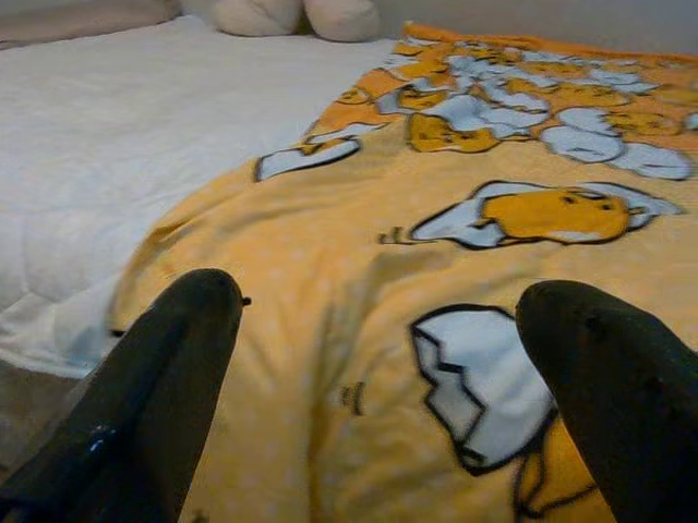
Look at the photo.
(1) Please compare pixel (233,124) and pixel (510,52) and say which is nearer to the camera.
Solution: pixel (233,124)
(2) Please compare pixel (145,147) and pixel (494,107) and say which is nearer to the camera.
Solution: pixel (145,147)
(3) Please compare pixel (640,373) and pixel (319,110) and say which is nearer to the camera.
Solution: pixel (640,373)
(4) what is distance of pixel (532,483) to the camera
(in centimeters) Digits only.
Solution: 27.8
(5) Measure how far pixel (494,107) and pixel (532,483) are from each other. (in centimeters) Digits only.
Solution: 60.3
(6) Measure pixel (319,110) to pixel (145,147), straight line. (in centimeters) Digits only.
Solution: 27.0
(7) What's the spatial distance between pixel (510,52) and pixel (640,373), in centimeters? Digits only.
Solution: 118.9
